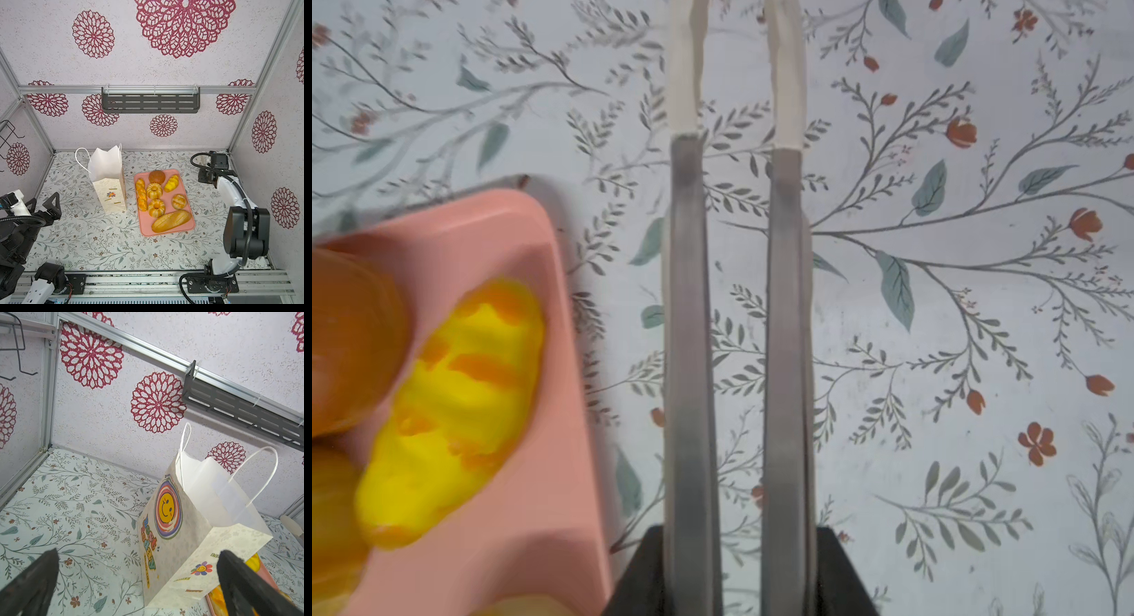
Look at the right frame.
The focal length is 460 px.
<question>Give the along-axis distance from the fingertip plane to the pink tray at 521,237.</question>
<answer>7.1 in along the approach axis.</answer>
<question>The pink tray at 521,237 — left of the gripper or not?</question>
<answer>yes</answer>
